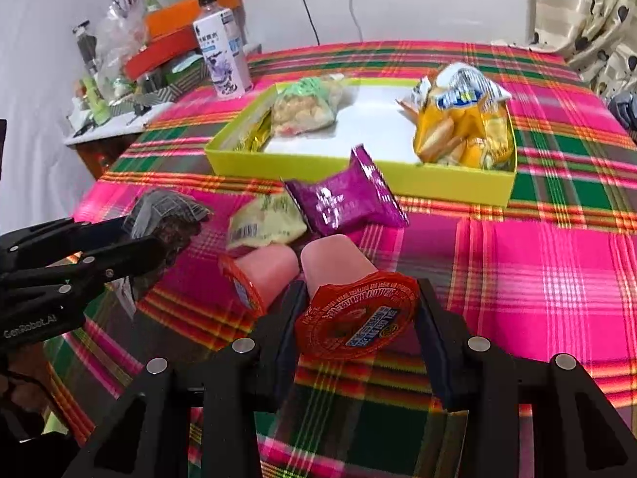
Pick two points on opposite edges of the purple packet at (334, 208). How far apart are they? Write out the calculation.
Physical size ≈ 5.9 cm
Edge pixels: (307, 222), (385, 183)
Size in pixels = sqrt((385 - 307)^2 + (222 - 183)^2) = 87 px
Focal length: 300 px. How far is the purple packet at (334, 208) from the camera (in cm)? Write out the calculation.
Distance from the camera = focal length * physical size / size in pixels = 300 * 5.9 / 87 = 20.3 cm
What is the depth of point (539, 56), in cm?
45.0
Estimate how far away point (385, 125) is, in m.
0.301
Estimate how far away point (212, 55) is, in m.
0.377
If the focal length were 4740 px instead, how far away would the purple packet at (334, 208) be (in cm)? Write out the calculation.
Distance from the camera = focal length * physical size / size in pixels = 4740 * 5.9 / 87 = 321.4 cm
